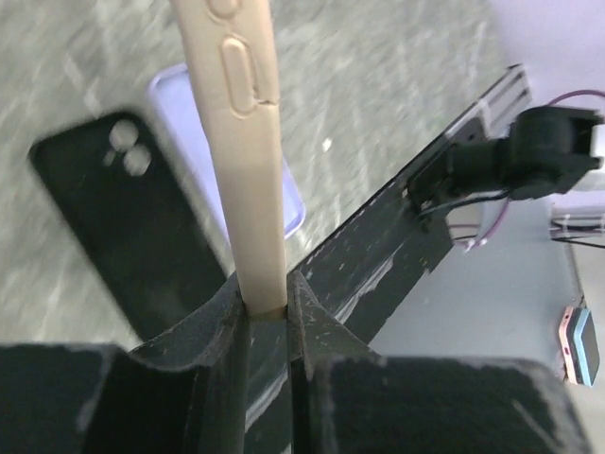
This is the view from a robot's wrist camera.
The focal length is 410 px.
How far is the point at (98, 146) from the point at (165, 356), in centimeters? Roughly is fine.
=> Around 22 centimeters.
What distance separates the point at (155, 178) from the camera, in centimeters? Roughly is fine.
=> Around 27 centimeters.
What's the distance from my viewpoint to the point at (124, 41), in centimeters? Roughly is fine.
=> Around 26 centimeters.
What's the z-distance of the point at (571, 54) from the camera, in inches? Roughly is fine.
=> Around 24 inches.
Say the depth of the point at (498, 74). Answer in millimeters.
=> Around 627 millimeters.
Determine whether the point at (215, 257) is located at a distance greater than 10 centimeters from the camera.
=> Yes.
